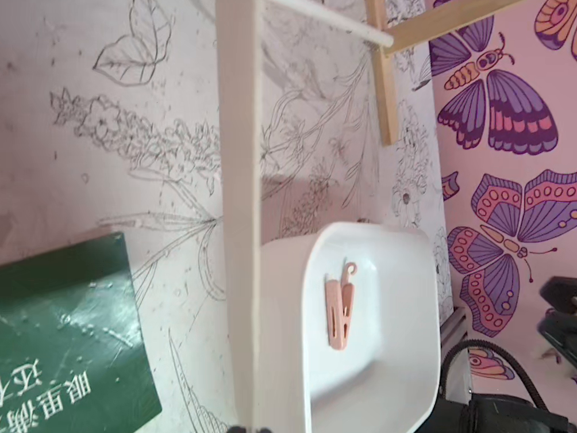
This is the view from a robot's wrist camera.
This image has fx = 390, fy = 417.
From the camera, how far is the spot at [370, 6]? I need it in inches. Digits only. 19.0
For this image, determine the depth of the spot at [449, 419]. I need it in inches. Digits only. 17.5
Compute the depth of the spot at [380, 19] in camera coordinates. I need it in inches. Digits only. 19.2
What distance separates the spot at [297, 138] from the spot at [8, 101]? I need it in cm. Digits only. 22.7
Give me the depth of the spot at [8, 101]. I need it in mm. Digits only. 162
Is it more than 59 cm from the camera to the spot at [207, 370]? no
